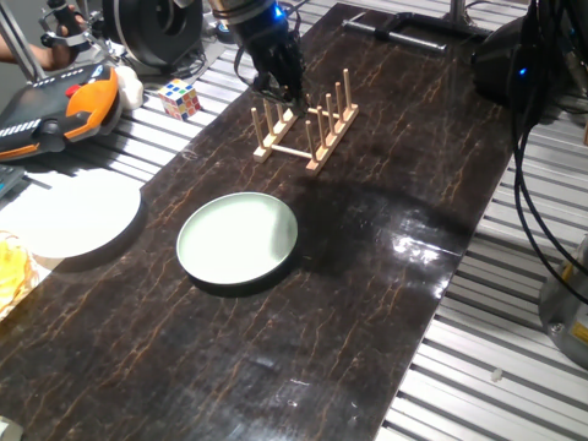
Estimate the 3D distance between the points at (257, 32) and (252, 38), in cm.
1.1
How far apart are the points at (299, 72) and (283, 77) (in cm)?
3.6
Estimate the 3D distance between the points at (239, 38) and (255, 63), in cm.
3.8
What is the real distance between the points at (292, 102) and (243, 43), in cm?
11.5
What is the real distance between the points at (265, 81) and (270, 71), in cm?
1.5
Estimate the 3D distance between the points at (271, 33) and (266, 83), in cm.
6.3
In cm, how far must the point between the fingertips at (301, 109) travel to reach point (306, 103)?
1.2
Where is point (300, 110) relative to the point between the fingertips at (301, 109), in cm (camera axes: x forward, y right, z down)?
-1.7, 0.0, 0.5
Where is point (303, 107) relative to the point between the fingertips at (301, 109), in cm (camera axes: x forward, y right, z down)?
-1.9, 0.4, 0.0
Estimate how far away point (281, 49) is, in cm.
76.2
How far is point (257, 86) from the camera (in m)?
0.737
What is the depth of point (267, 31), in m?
0.705
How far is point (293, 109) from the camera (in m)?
0.818
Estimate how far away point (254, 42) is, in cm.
71.1
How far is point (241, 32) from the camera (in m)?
0.703
